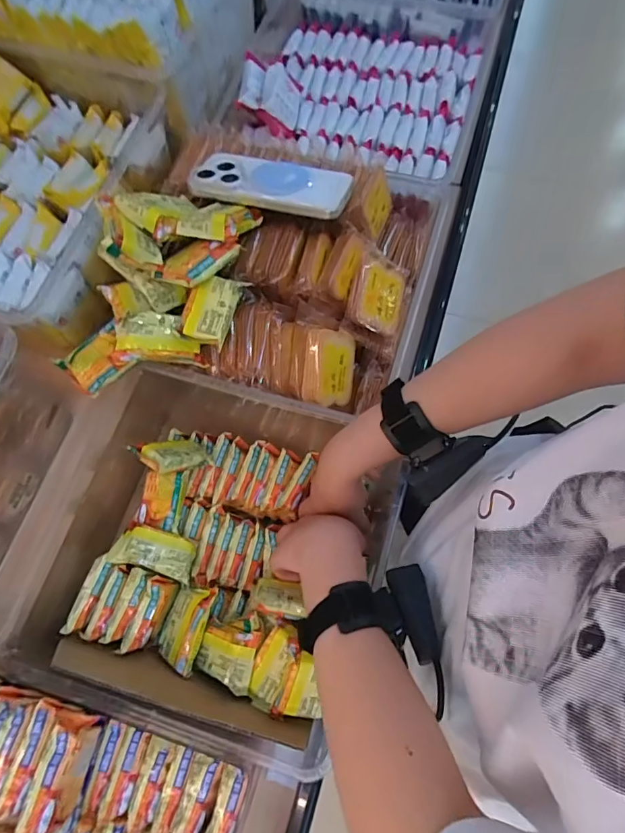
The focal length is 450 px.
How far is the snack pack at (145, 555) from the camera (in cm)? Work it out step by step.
Edge pixels: (116, 540), (192, 563)
Physical size across the line of sight ≈ 8.3 cm
Size in pixels = √((192 − 116)² + (563 − 540)²) = 79 px
Distance from the camera = focal length × physical size / size in pixels = 450 × 8.3 / 79 = 47.3 cm
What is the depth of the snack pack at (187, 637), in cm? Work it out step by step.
Edge pixels: (211, 588), (181, 676)
Physical size across the line of sight ≈ 9.4 cm
Size in pixels = √((211 − 181)² + (676 − 588)²) = 93 px
Distance from the camera = focal length × physical size / size in pixels = 450 × 9.4 / 93 = 45.5 cm
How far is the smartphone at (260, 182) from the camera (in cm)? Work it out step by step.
Edge pixels: (193, 171), (349, 199)
Physical size across the line of sight ≈ 15.9 cm
Size in pixels = √((349 − 193)² + (199 − 171)²) = 158 px
Distance from the camera = focal length × physical size / size in pixels = 450 × 15.9 / 158 = 45.3 cm
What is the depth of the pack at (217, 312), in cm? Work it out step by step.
Edge pixels: (224, 278), (200, 343)
Physical size across the line of sight ≈ 6.4 cm
Size in pixels = √((224 − 200)² + (343 − 278)²) = 69 px
Distance from the camera = focal length × physical size / size in pixels = 450 × 6.4 / 69 = 41.7 cm
